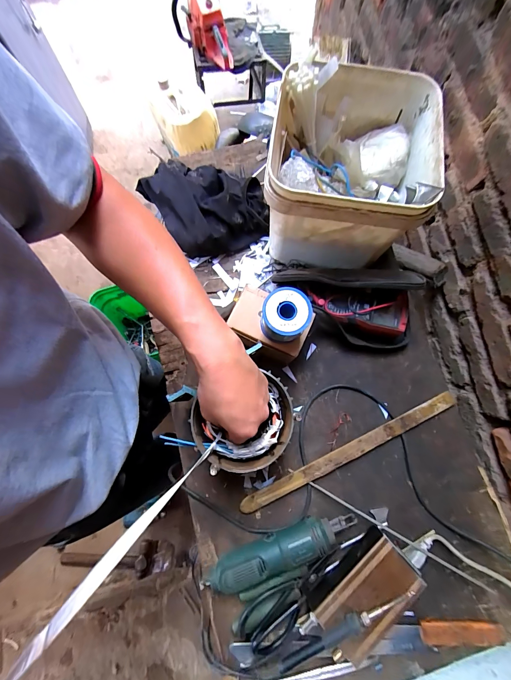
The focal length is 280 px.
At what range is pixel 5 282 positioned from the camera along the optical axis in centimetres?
20.4

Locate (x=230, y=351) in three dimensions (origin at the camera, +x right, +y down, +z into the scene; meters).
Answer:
(-0.025, 0.011, 0.283)

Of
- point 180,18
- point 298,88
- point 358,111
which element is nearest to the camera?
point 298,88

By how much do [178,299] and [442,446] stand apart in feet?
1.52

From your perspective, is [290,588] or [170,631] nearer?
[290,588]

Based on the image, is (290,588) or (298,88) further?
(290,588)

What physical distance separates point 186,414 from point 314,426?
0.21 m

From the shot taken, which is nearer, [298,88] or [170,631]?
[298,88]

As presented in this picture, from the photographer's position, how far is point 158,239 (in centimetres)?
27.8

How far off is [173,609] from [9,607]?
2.030 ft

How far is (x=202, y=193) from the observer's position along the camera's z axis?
0.49 metres

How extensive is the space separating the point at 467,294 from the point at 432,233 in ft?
0.53

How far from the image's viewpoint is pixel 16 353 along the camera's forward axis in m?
0.23

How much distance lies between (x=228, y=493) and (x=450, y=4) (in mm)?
877

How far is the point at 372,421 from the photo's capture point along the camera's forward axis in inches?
18.38

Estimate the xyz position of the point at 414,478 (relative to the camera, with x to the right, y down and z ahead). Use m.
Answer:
(0.250, 0.219, 0.447)

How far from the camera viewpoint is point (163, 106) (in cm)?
117.3

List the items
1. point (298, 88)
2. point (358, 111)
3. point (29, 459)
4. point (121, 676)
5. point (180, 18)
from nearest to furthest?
point (29, 459), point (298, 88), point (358, 111), point (121, 676), point (180, 18)

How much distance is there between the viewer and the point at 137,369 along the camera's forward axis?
402mm

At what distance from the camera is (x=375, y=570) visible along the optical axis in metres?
0.39

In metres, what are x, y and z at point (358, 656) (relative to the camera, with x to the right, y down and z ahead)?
(0.133, 0.410, 0.366)

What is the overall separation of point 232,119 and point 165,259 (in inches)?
87.21

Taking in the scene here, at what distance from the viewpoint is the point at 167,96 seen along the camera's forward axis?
3.700ft
